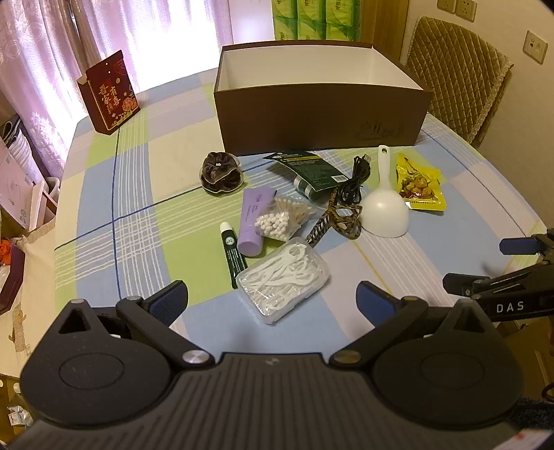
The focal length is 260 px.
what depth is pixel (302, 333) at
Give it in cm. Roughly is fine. 23 centimetres.
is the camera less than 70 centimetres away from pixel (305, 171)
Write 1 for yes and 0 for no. 1
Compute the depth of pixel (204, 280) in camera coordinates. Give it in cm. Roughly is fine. 27 centimetres.
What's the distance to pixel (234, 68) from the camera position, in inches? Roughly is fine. 19 inches.
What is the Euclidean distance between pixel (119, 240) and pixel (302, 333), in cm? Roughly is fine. 26 centimetres.
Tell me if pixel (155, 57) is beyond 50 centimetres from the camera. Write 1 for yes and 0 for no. 1
